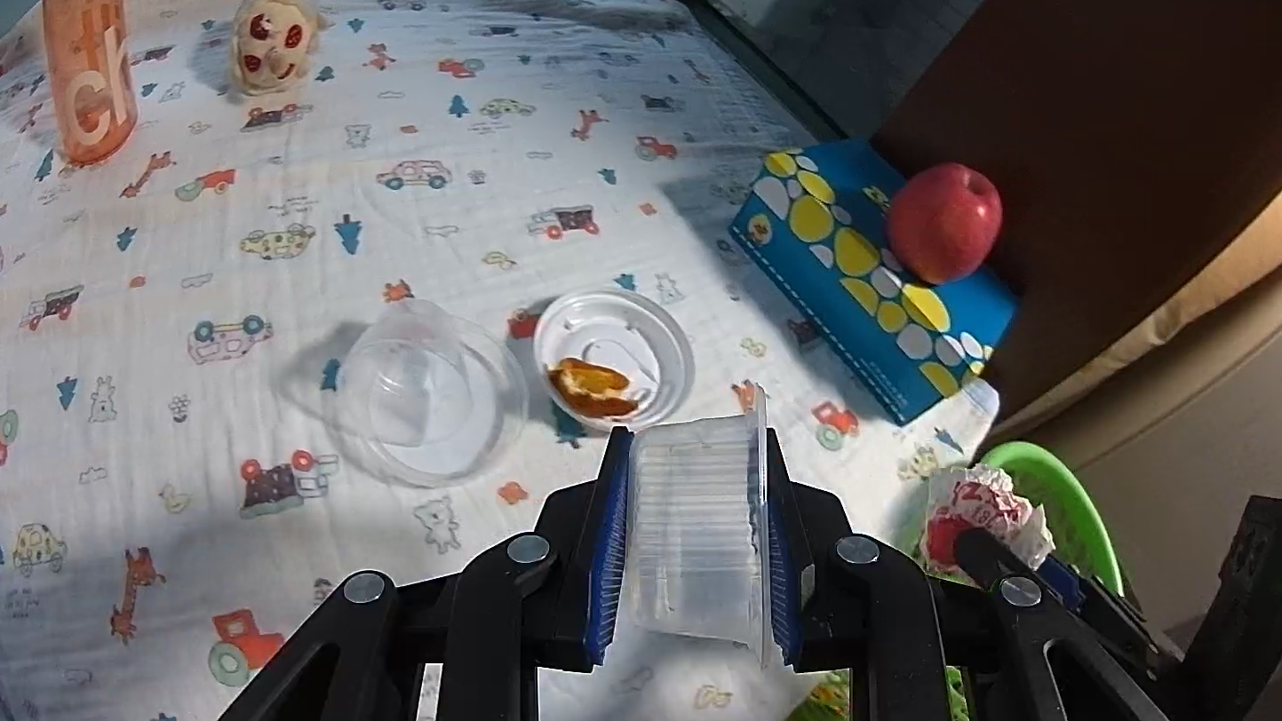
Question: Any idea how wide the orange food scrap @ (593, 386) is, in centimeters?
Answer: 2.9

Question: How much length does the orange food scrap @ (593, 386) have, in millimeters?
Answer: 48

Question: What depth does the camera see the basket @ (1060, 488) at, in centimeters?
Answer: 38.8

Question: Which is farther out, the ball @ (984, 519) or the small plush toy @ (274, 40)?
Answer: small plush toy

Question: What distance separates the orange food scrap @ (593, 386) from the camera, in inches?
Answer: 10.9

